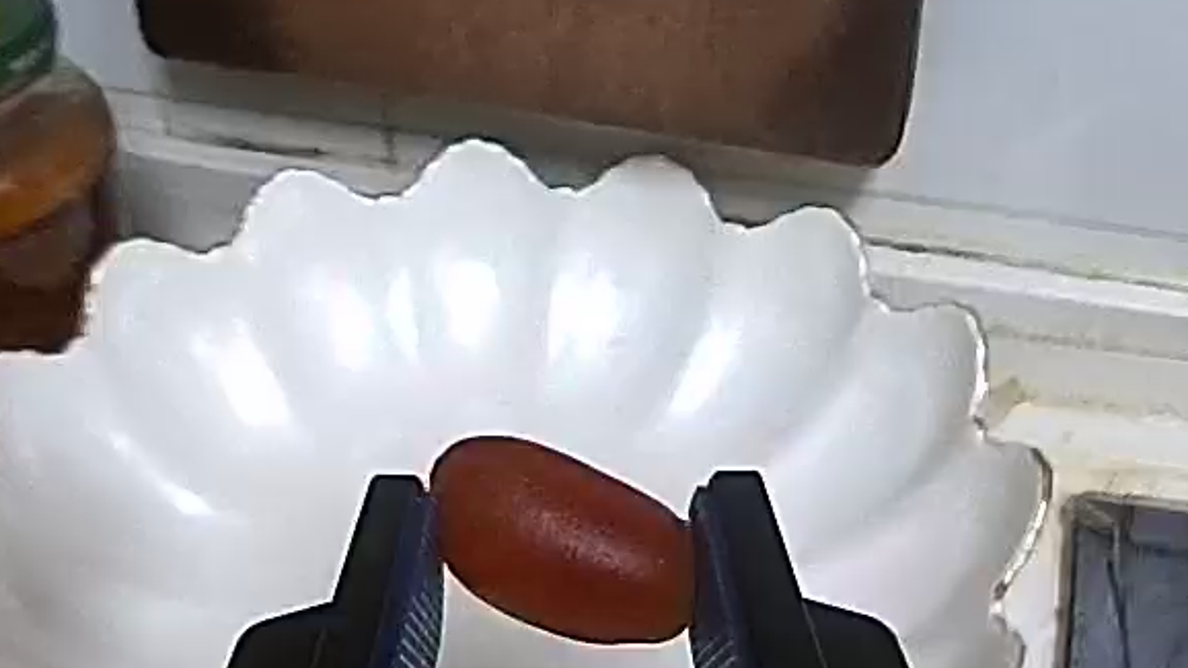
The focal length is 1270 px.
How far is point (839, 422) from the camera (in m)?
0.362
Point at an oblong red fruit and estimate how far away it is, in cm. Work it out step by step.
Location: (564, 537)
Edges: (526, 626), (593, 466)
Apparent span = √((593 − 526)² + (626 − 466)²) = 173 px
Actual span ≈ 1.7 cm
Depth = focal length × actual span ÷ apparent span = 1270 × 1.7 ÷ 173 = 12.5 cm
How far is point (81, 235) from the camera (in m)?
0.365
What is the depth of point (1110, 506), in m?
0.355
